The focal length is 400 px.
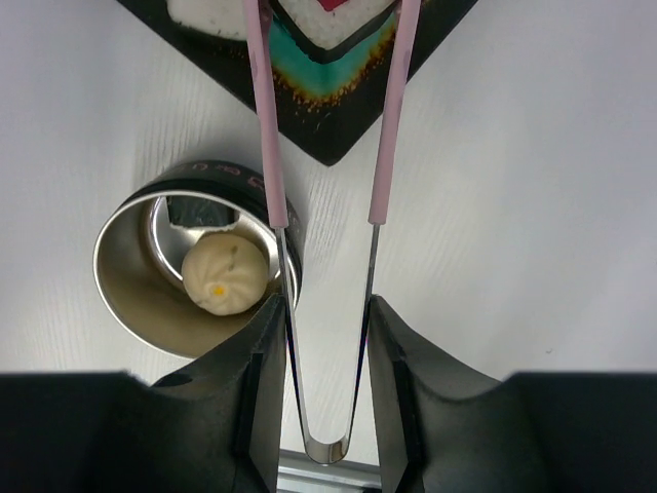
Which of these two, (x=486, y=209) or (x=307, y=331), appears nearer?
(x=486, y=209)

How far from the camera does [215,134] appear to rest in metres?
0.25

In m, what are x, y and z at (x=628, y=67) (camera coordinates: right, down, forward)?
(0.174, -0.108, 0.234)

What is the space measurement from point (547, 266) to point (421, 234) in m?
0.10

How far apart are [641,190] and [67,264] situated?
1.358ft

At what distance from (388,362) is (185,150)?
0.22 m

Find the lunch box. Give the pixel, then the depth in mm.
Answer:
(221, 178), 225 mm

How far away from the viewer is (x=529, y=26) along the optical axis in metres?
0.22

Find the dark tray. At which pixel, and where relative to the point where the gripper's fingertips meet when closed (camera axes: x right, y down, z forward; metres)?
(331, 114), offset (0.001, -0.098, 0.081)

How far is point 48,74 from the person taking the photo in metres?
0.24

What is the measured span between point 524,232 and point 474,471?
0.28 m

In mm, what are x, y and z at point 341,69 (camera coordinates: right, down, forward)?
(5, -101, 223)

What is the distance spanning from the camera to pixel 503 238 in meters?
0.29

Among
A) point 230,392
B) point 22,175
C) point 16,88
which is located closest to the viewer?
point 230,392

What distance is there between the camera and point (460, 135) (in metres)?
0.25

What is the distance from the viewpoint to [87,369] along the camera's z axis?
1.150 feet

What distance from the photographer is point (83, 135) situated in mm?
254

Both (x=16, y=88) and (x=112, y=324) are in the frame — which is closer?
(x=16, y=88)

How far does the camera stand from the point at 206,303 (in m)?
0.27
